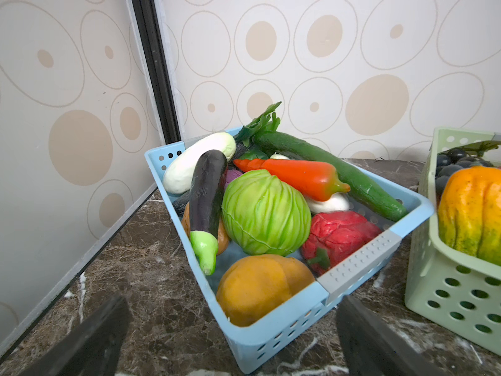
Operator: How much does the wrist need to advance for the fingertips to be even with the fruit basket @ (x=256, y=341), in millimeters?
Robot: 5
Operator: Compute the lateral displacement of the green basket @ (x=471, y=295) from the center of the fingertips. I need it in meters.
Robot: 0.176 to the right
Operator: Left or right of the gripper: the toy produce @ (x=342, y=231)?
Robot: right
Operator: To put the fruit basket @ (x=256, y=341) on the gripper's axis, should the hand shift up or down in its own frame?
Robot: down
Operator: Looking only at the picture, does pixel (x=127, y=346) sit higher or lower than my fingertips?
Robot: lower
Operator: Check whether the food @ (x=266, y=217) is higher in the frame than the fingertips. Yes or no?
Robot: yes
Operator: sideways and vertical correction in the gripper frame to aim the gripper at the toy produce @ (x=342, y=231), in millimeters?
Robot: 106 to the right, then 36 down
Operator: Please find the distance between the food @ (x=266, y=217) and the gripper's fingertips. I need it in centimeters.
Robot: 10.5
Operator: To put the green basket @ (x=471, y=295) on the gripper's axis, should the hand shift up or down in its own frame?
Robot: down
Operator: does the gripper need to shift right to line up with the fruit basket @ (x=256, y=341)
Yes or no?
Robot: yes
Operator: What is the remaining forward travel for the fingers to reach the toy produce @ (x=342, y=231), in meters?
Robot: 0.098
